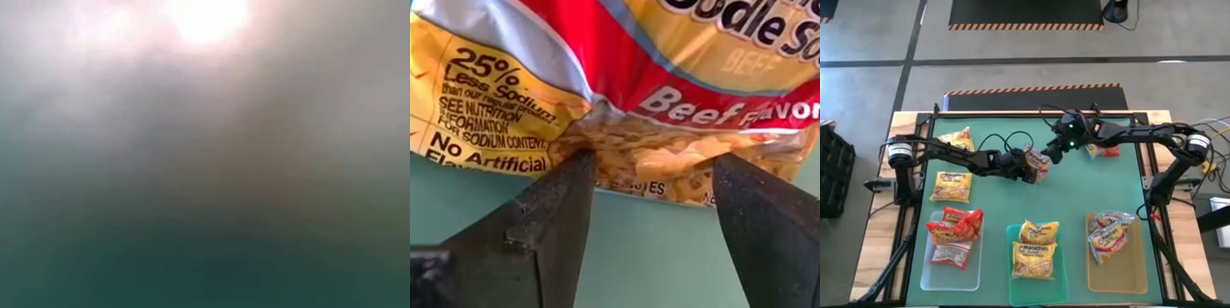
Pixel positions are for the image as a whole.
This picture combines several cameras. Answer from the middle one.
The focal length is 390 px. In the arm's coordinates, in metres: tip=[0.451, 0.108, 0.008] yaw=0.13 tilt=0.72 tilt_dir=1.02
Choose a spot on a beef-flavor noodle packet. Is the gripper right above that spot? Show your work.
Beef-flavor noodle packet: pixel (711, 13)
Where the gripper would land: (653, 167)
Offset right in the image ≈ -0.019 m (measured in the arm's xy plane; from this camera angle, the point appears right of the landing spot)
Offset up in the image ≈ 0.025 m
Image right, in the arm's axes = (cos(yaw), sin(yaw)) = (cos(0.13), sin(0.13)) = (0.992, 0.130)
Image up, in the arm's axes = (-sin(yaw), cos(yaw)) = (-0.130, 0.992)
Move = offset right · image right + offset up · image up = -0.019 · (0.992, 0.130) + 0.025 · (-0.130, 0.992) = (-0.022, 0.022) m
New position = tip + move = (0.451, 0.108) + (-0.022, 0.022) = (0.429, 0.130) m
Distance to move = √((-0.022)² + 0.022²) = 0.031 m
Lined up (within 0.02 m)? 0.031 ≥ 0.02, so no
